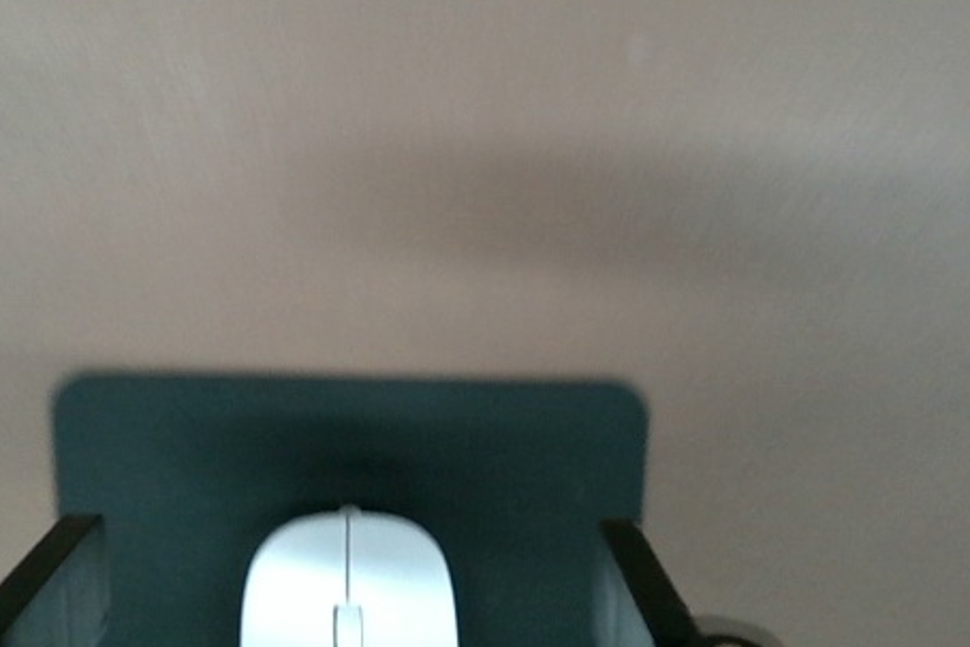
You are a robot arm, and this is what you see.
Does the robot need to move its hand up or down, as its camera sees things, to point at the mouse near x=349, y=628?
down

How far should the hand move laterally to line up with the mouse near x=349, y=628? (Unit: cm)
left 0.3 cm

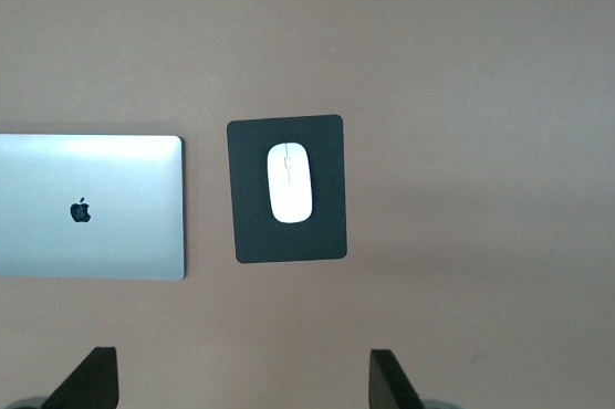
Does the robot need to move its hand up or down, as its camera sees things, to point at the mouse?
up

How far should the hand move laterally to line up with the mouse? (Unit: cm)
right 3.7 cm

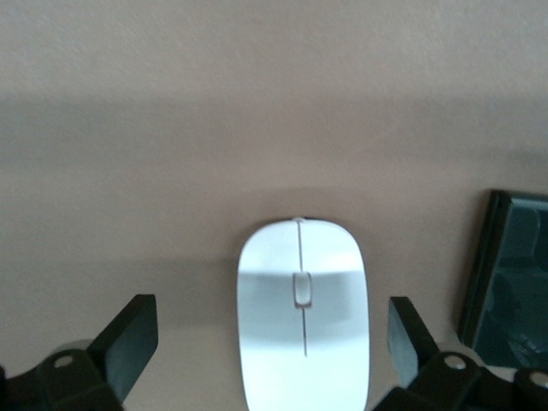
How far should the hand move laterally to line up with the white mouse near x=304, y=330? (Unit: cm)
right 1.3 cm

